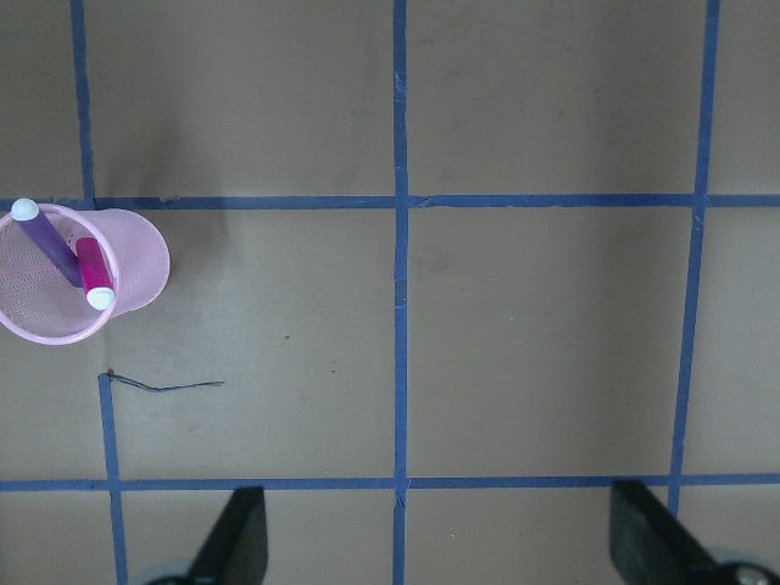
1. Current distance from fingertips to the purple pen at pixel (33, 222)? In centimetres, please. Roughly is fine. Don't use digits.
thirty-one centimetres
